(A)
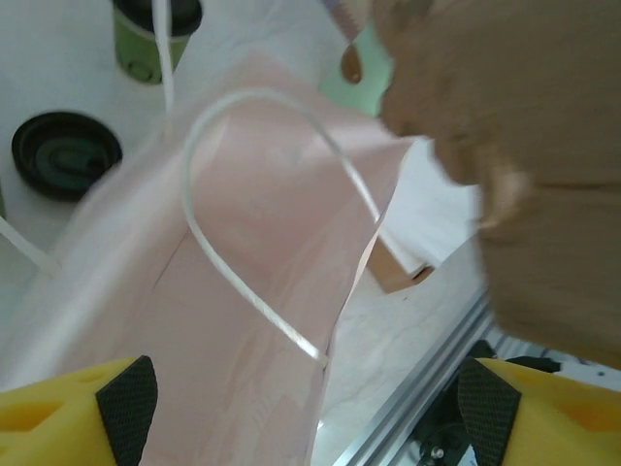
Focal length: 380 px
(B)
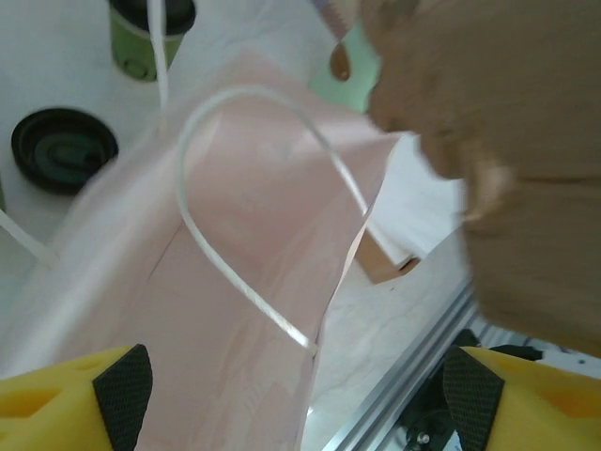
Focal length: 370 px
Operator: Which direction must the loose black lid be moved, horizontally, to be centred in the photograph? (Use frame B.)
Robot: right
